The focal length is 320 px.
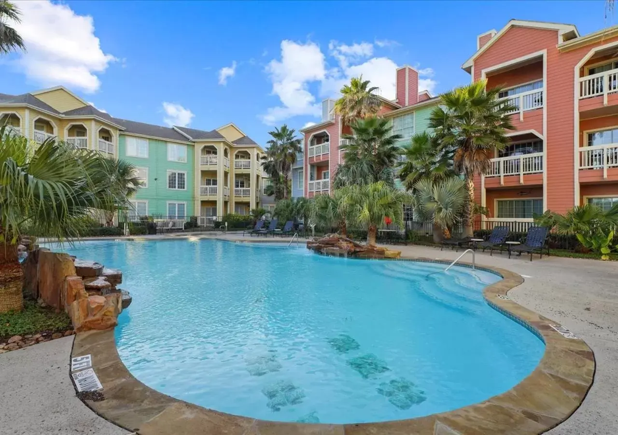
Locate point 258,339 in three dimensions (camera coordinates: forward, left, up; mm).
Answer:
(4930, 794, -1892)

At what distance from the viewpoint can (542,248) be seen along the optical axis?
35.9 ft

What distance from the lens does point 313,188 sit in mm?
26438

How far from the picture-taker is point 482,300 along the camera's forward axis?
629 cm

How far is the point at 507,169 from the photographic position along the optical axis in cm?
1573

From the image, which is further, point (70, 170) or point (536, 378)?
point (70, 170)

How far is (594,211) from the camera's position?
10945 mm

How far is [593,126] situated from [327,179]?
1617 centimetres

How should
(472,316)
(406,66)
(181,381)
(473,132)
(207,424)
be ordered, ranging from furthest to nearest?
(406,66) → (473,132) → (472,316) → (181,381) → (207,424)

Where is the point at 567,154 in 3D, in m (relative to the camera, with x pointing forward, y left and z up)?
(13.99, -11.41, 2.79)

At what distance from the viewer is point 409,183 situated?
1588cm

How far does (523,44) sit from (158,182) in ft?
95.5

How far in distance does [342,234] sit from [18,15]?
1674 centimetres

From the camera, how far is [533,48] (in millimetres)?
15289

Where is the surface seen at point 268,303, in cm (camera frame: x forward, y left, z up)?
(687, 88, -186)

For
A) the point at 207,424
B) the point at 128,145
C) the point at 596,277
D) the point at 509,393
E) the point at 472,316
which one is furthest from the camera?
the point at 128,145

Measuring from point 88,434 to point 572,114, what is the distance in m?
18.6

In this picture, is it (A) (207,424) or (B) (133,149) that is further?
(B) (133,149)

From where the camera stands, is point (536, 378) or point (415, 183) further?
point (415, 183)

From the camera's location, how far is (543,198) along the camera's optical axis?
1485 cm

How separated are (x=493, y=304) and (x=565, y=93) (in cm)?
1391

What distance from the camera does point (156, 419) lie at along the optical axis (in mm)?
2229

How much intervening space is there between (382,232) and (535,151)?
8.65 meters
